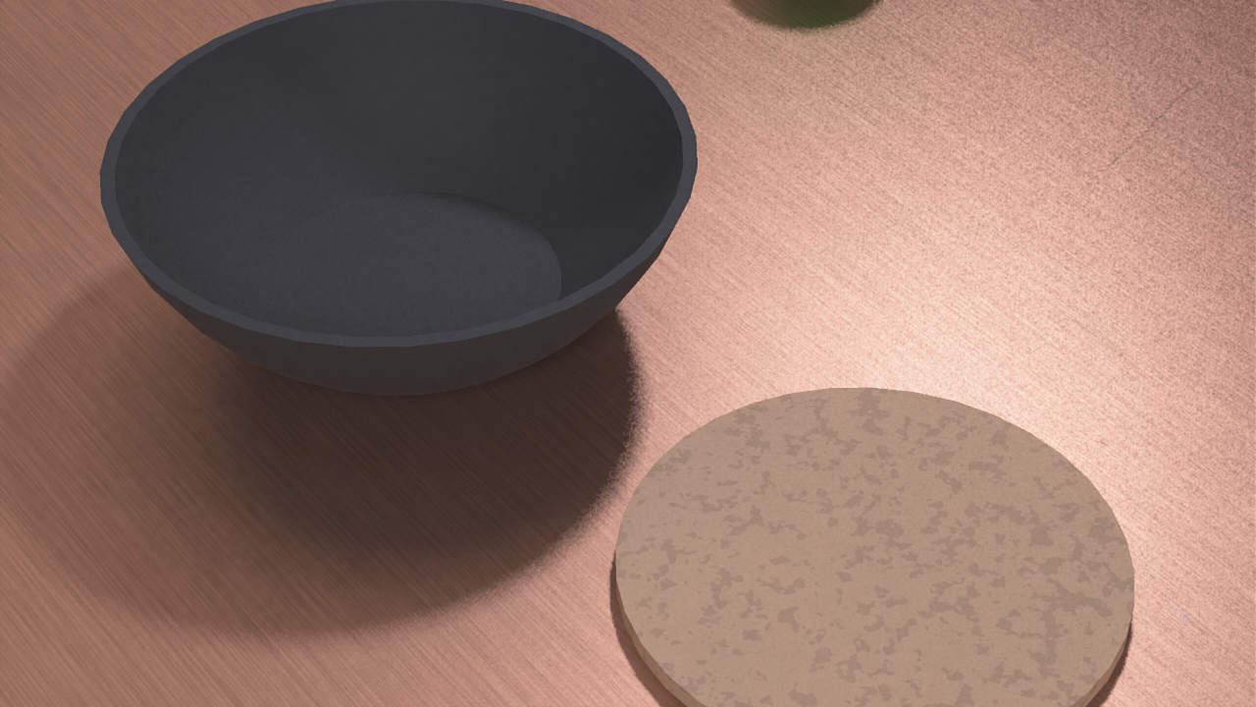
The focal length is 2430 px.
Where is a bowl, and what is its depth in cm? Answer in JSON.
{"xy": [399, 189], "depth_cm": 55.0}
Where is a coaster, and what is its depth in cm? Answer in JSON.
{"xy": [872, 560], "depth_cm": 46.2}
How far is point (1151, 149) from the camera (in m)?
0.57
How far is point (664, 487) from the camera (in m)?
0.48
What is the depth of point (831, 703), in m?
0.43
